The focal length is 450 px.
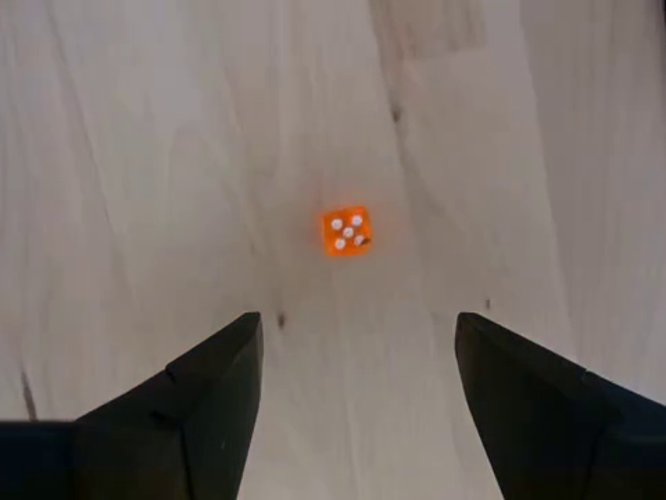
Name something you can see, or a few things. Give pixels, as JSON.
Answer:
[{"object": "much smaller clear orange die", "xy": [347, 231]}]

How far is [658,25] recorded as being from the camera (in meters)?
0.162

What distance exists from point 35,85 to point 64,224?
0.145 feet

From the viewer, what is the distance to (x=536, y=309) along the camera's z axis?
163mm

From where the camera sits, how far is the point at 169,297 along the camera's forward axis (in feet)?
0.479

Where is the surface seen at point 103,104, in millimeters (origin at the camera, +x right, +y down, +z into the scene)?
(-73, -46, 139)

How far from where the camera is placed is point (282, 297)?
15.1 centimetres

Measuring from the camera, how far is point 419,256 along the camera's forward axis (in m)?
0.156

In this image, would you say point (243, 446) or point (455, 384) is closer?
point (243, 446)

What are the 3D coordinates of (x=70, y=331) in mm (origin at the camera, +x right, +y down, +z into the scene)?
(-87, 27, 143)

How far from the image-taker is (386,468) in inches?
6.27

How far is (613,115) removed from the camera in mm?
162

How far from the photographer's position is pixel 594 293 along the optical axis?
0.543 ft

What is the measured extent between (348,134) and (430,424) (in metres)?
0.105

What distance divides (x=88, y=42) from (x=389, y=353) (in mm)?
141

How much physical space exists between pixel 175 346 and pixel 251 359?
2.63 inches

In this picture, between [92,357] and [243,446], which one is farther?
[92,357]
